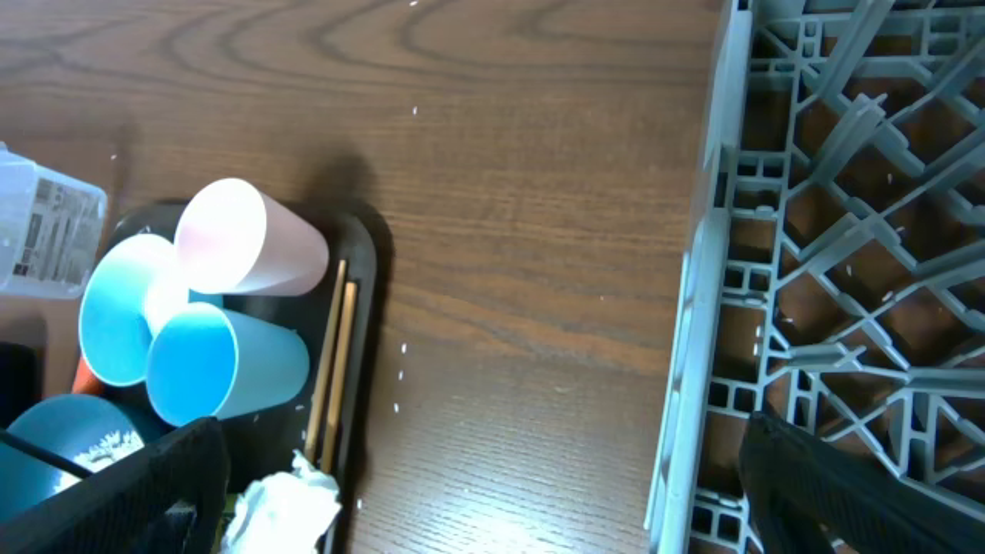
What's the range from the camera to the pink cup at pixel <251, 248> (metres)?

0.318

How wide should I open the fingers to get around the light-blue cup at pixel <248, 348> (metres)?

0.068

To grasp the pink cup at pixel <251, 248>, what opening width is needed (metres)?

0.068

